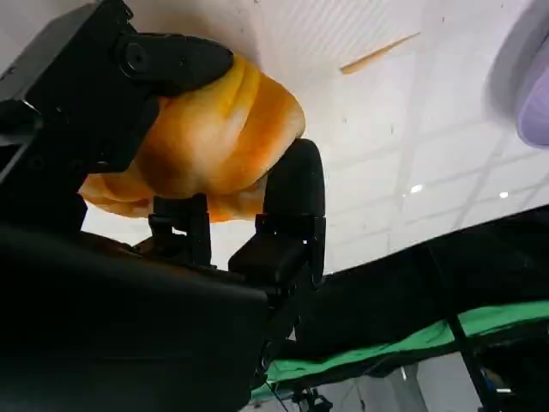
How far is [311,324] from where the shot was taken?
2.545 ft

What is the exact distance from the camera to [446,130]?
252mm

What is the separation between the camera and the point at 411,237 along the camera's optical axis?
0.44 meters

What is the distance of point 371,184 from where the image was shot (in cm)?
30.0

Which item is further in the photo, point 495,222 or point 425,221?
point 495,222

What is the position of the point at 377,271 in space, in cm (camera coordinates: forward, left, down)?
(80.2, -24.5, 14.9)

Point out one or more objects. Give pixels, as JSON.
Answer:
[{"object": "roll", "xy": [198, 142]}]

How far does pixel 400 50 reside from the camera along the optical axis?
7.04 inches

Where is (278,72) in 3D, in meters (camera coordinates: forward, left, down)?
(0.175, -0.002, -0.072)

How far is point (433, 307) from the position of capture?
74.0 centimetres

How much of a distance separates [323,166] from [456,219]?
0.26 meters

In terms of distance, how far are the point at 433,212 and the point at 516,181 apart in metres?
0.09

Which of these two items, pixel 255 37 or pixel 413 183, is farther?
pixel 413 183

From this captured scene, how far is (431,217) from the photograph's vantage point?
0.40 m

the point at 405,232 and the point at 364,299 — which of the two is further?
the point at 364,299

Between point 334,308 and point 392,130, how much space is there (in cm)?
61.3

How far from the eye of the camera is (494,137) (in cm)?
27.5

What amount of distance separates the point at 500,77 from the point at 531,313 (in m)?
0.81
